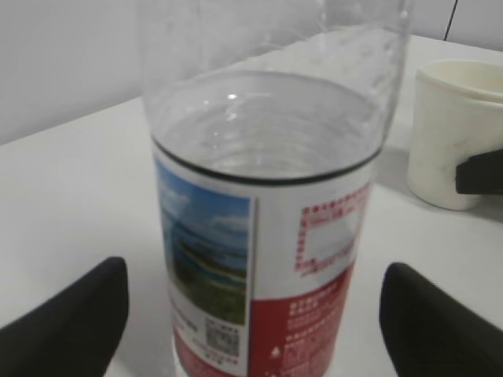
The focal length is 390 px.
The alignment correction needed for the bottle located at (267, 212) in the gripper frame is 0.1in to the right and 1.4in up.
